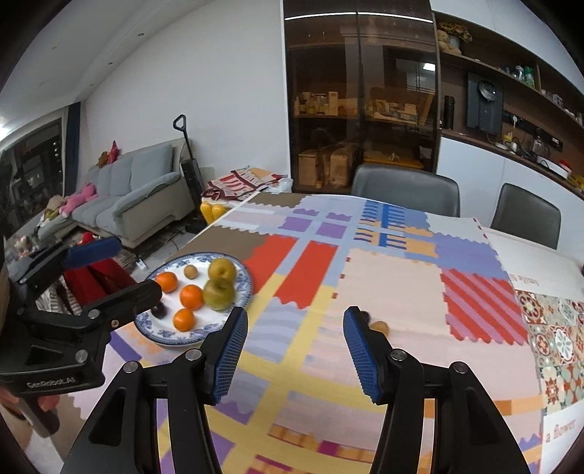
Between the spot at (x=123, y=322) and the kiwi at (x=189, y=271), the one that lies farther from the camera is the kiwi at (x=189, y=271).
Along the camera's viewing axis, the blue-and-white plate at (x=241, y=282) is 14.0 inches out.
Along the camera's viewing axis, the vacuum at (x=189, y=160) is 65.2 inches out.
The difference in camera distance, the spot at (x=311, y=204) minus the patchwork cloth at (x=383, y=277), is 10.3 inches.
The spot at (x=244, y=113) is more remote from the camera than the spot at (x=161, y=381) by 56.1 inches.
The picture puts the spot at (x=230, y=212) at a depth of 24.2 inches.
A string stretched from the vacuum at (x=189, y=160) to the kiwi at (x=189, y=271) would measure 66.2 inches.
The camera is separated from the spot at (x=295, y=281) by 14.6 inches.
